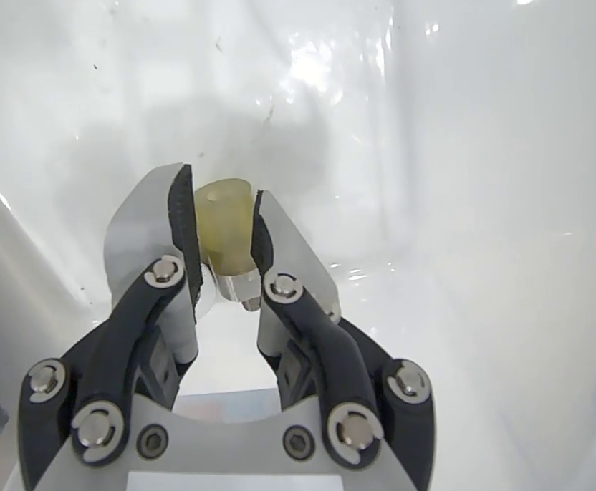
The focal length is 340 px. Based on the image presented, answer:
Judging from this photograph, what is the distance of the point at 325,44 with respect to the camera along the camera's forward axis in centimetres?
11.1

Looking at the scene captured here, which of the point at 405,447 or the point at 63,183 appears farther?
the point at 63,183

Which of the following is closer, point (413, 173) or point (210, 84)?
point (210, 84)

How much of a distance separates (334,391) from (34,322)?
0.160m

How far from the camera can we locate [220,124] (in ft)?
0.400

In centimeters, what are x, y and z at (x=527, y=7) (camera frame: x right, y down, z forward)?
(7.5, -7.6, 11.3)

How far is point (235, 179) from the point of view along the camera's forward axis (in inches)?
5.33

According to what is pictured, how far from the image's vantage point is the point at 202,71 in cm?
11.0

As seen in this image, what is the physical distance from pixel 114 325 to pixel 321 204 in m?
0.097

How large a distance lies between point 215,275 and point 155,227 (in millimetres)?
34

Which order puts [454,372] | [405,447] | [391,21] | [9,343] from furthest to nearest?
[454,372] > [9,343] > [391,21] > [405,447]

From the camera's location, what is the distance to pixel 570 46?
0.122 m

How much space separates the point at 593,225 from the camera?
0.555 ft

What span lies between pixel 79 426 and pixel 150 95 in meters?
0.104

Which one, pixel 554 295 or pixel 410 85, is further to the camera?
pixel 554 295

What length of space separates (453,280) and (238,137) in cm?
12.3

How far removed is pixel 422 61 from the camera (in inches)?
4.68

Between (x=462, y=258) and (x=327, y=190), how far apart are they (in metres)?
0.073

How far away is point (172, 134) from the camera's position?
121 millimetres

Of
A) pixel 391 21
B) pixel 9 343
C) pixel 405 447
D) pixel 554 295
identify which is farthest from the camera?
pixel 554 295

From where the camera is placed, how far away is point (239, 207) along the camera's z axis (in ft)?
0.395

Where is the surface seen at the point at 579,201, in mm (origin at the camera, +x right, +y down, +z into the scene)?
(117, -19, 160)

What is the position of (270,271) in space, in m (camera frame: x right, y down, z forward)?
(-0.008, 0.007, 0.097)
